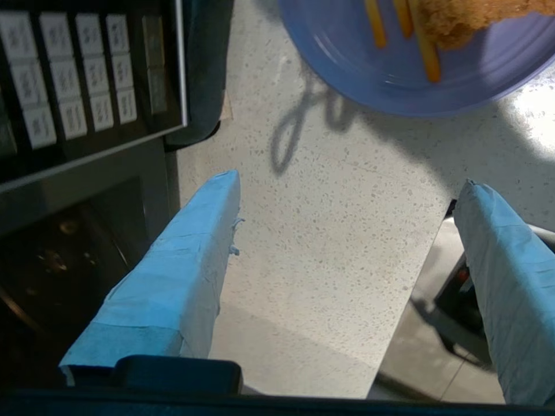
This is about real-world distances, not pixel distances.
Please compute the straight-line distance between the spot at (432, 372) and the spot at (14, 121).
Somewhere around 0.398 metres.

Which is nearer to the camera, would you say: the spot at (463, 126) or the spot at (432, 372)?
Going with the spot at (463, 126).

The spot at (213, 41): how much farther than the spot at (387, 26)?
About 0.049 metres further away.

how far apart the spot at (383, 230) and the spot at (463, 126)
roughly 0.110 metres

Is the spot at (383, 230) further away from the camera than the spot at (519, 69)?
yep

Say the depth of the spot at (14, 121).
Estimated at 0.203 metres.

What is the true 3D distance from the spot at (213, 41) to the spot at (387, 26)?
0.135 metres or so.

